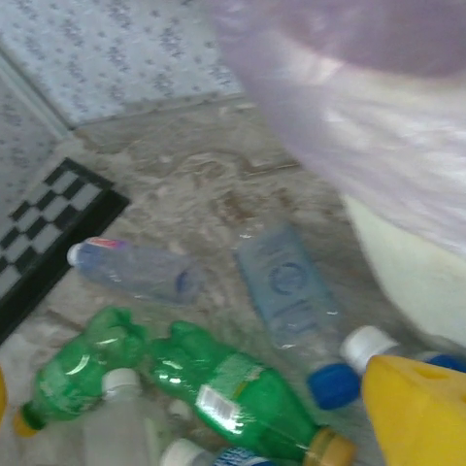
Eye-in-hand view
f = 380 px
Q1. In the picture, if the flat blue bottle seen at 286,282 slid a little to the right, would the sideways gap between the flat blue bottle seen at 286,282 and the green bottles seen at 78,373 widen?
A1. yes

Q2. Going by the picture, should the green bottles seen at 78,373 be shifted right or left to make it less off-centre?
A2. right

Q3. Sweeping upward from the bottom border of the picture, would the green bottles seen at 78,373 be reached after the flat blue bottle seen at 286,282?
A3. no

